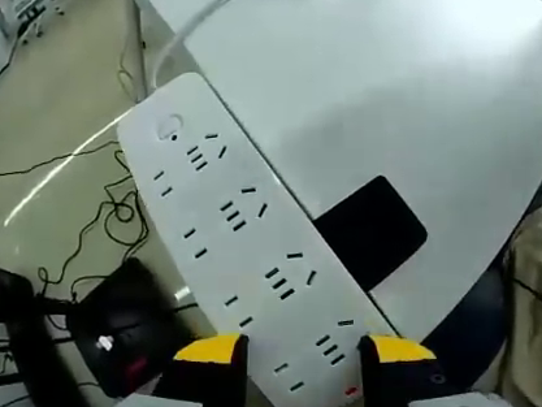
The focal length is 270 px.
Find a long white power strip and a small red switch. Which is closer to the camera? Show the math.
Long white power strip: at (242, 238), depth ≈ 13.6 cm
Small red switch: at (350, 390), depth ≈ 11.5 cm
Depths: 11.5 < 13.6
Closer: small red switch
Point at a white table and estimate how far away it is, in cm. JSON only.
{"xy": [412, 55], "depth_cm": 21.1}
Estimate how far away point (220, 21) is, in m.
0.210
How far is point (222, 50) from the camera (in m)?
0.195
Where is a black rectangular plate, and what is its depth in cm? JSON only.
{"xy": [372, 229], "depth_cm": 15.5}
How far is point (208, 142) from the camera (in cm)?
15.1
